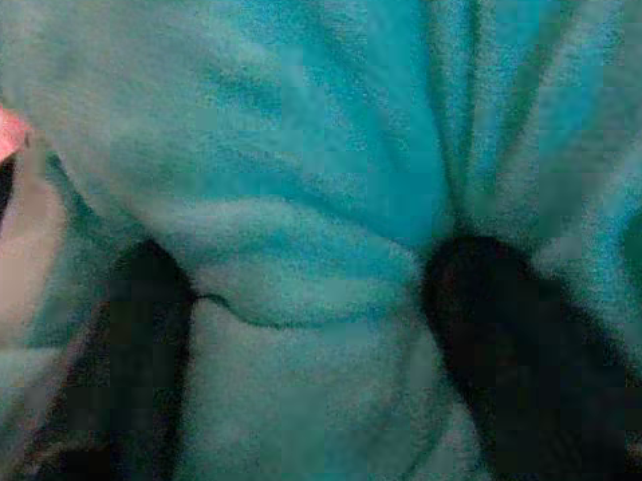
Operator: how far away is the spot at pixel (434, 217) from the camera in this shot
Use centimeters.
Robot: 9.0
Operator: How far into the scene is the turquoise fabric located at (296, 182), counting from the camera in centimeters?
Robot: 7.4
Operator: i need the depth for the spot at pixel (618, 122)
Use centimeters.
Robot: 7.6
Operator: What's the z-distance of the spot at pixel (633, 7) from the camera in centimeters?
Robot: 7.6
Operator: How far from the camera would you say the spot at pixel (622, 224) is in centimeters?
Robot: 7.8
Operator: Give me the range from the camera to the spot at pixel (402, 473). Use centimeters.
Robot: 8.3
